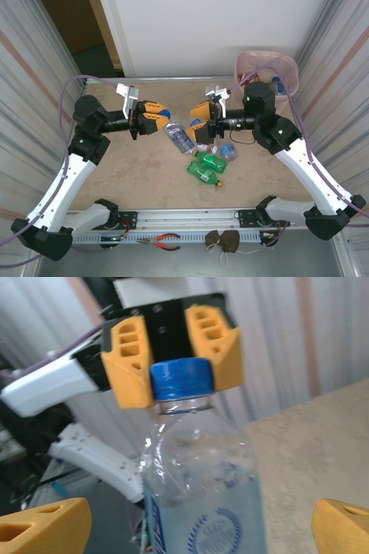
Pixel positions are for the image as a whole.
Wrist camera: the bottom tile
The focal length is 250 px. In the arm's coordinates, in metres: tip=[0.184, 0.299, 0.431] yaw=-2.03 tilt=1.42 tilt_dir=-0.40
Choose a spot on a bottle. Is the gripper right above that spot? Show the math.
Bottle: pixel (204, 510)
Where the gripper would land: (222, 547)
Error right in the picture ≈ -0.003 m
Error up in the picture ≈ 0.009 m
Picture right, in the arm's axes = (cos(yaw), sin(yaw)) = (cos(-2.03), sin(-2.03)) = (-0.443, -0.896)
Picture up, in the arm's axes = (-sin(yaw), cos(yaw)) = (0.896, -0.443)
Move = error right * picture right + error up * picture up = -0.003 * (-0.443, -0.896) + 0.009 * (0.896, -0.443) = (0.009, -0.001) m
New position = tip + move = (0.184, 0.299) + (0.009, -0.001) = (0.193, 0.298) m
Distance to move = sqrt(0.009^2 + (-0.001)^2) = 0.009 m
Lined up (within 0.02 m)? 0.009 < 0.02, so yes
